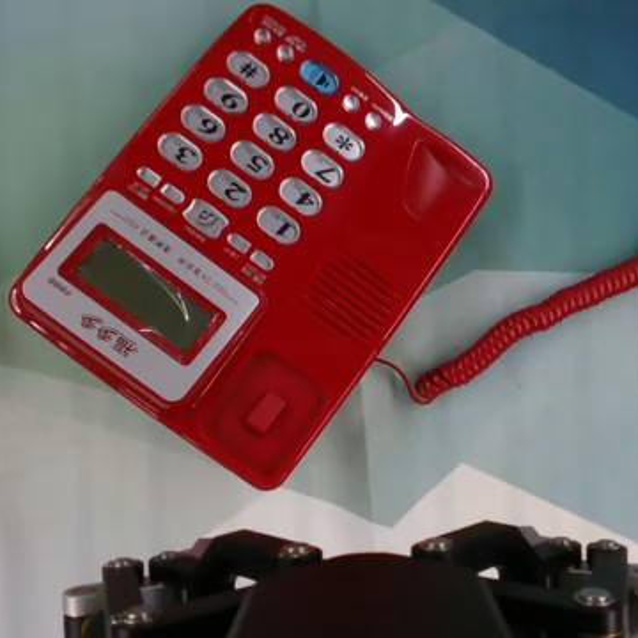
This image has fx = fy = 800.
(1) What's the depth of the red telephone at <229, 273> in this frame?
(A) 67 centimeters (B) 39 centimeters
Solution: (B)
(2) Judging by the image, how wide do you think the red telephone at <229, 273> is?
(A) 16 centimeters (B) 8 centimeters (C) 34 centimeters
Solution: (A)
